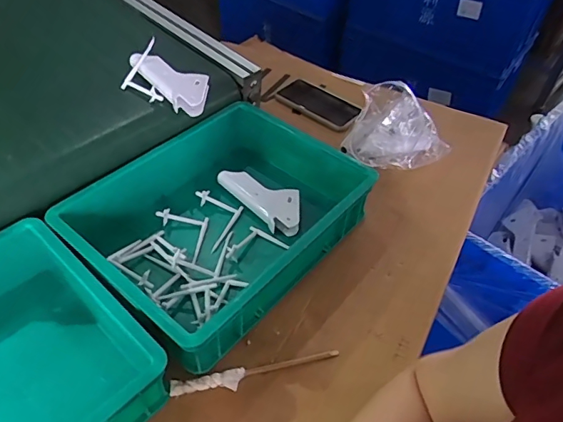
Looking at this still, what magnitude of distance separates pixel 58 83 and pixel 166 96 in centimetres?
16.6

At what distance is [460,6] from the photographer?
5.497 ft

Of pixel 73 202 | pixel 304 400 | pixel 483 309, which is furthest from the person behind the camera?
pixel 483 309

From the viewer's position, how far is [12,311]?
1.781 feet

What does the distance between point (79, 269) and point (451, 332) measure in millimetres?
624

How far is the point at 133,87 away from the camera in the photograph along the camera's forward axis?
0.67 meters

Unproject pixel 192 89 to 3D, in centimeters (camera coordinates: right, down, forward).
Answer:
(-12.6, -17.1, 65.4)

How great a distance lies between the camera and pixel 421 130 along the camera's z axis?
76.1cm

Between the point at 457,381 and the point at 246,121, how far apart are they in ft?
1.57

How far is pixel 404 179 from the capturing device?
72.4 centimetres

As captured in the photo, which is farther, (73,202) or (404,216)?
(404,216)

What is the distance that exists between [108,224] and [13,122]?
179 mm

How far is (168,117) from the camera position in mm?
661

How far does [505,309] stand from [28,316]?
0.66 m

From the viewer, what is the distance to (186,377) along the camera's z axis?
0.49 meters

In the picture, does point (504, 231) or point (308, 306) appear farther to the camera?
point (504, 231)

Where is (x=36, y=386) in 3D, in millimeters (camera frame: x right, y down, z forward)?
(-259, 186, 491)

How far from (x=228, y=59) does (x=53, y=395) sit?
52.6 cm

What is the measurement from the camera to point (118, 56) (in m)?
0.72

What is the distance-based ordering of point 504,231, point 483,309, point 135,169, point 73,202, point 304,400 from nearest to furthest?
point 304,400
point 73,202
point 135,169
point 483,309
point 504,231

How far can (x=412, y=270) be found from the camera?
614 mm

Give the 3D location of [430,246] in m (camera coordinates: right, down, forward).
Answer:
(0.210, 0.050, 0.656)

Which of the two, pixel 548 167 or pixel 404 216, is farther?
pixel 548 167
